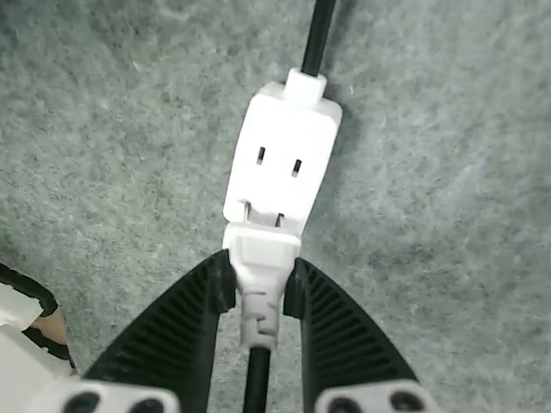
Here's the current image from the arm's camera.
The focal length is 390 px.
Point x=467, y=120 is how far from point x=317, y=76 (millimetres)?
Roughly 51 millimetres
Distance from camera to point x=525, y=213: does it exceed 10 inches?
No
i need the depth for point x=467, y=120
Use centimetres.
Roughly 12.6 centimetres
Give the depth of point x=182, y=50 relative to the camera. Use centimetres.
Roughly 13.1 centimetres
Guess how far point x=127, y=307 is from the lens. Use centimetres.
Roughly 20.9 centimetres
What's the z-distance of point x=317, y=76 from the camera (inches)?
Roughly 4.7 inches
